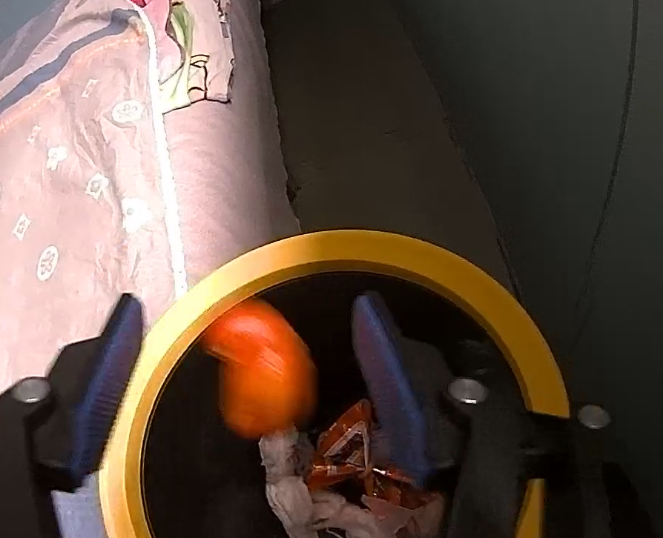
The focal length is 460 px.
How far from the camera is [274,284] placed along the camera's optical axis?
0.29m

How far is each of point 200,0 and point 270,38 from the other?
75.7 centimetres

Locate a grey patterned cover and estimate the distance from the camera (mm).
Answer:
(70, 224), 502 mm

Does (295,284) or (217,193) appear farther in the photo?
(217,193)

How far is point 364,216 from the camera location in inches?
37.19

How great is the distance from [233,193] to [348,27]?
1009mm

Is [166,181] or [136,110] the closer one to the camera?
[166,181]

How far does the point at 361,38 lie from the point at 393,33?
99mm

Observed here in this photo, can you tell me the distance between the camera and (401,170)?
95.8 centimetres

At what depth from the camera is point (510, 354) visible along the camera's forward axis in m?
0.22

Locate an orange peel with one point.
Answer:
(265,378)

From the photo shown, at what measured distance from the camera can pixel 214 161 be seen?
50.8 cm

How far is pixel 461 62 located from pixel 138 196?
0.51 metres

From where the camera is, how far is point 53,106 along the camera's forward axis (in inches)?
25.51

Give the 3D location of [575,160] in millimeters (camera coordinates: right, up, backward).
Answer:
(201, 76, -325)

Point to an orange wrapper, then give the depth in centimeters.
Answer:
[355, 452], 37.7 centimeters

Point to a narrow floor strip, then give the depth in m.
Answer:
[358, 88], 1.120 m

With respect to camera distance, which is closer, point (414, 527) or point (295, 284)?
point (295, 284)

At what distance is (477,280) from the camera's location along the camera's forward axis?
0.785 feet

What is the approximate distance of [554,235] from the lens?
1.508 ft

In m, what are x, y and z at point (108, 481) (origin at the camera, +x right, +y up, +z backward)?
(-0.133, -0.144, -0.247)
